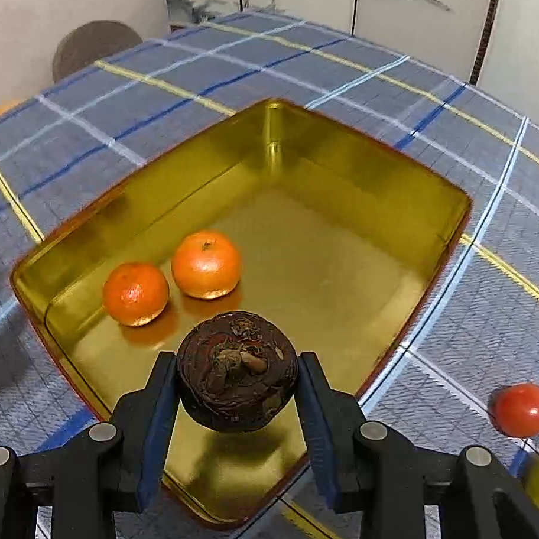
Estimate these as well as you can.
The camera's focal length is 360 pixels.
With fingers that open to 0.7 in, is the dark brown round fruit at (239, 389) too wide for the gripper to close around it?
Options: No | Yes
Answer: Yes
When the gold tin tray at (333, 270) is the comparison point, does the dark brown round fruit at (239, 389) sit closer to the camera or farther from it?
Options: closer | farther
Answer: closer
I need the dark brown round fruit at (239, 389) at the gold tin tray at (333, 270). Do I move it left or right in the picture?
Options: left | right
Answer: right
Relative to the photo, should the dark brown round fruit at (239, 389) be pushed down or up so it arrives at the gold tin tray at (333, 270)?
Options: up | down
Answer: up
